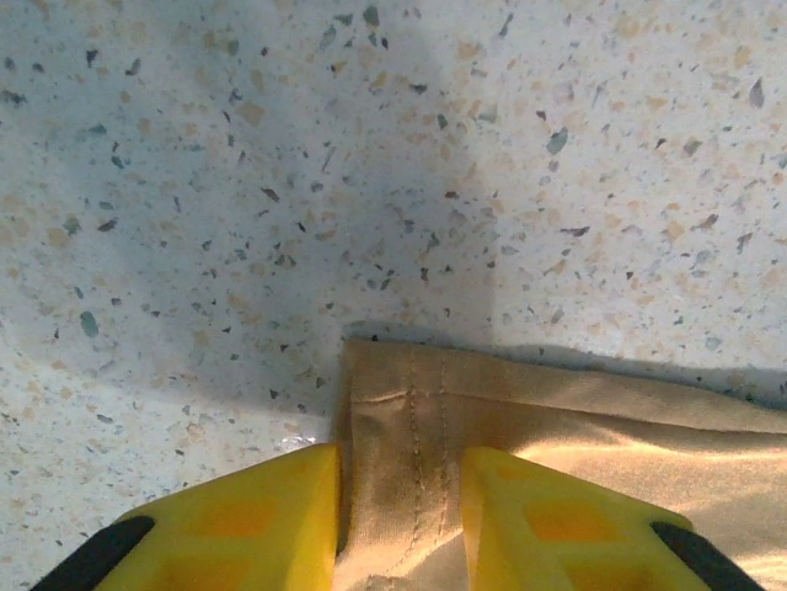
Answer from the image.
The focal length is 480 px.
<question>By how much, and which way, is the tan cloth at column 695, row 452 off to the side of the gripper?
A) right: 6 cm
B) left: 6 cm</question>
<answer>A)</answer>
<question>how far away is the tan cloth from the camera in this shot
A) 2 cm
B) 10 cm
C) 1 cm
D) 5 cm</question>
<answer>B)</answer>
